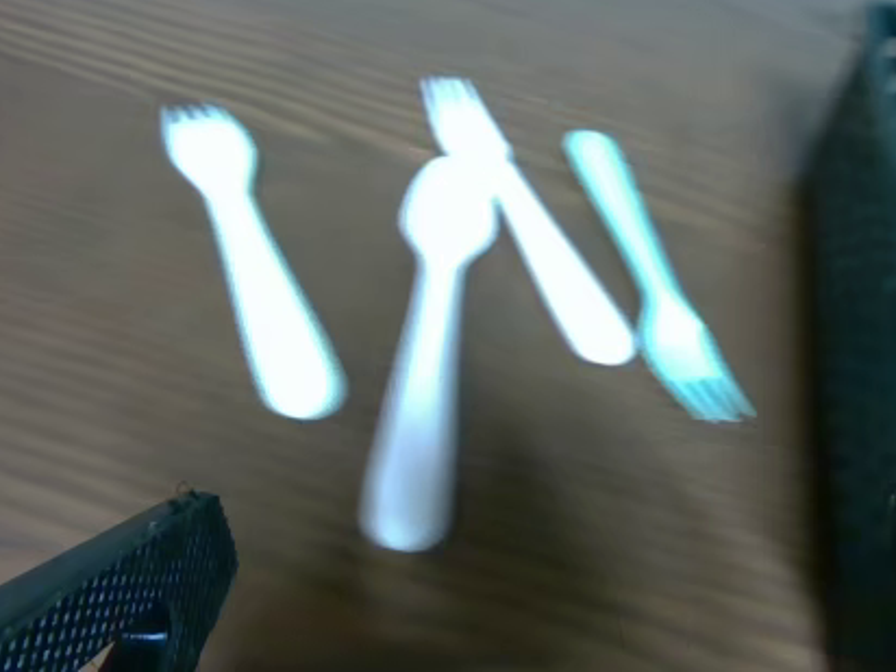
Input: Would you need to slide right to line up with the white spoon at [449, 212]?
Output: nope
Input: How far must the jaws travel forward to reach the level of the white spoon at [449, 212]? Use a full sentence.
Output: Moving straight along its axis, the tool tip reaches the level of the white spoon at [449, 212] after 19.7 cm.
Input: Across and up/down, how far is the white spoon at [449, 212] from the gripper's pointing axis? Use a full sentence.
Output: The sideways and vertical offset from the gripper's axis to the white spoon at [449, 212] is 4.1 cm left and 2.8 cm down.
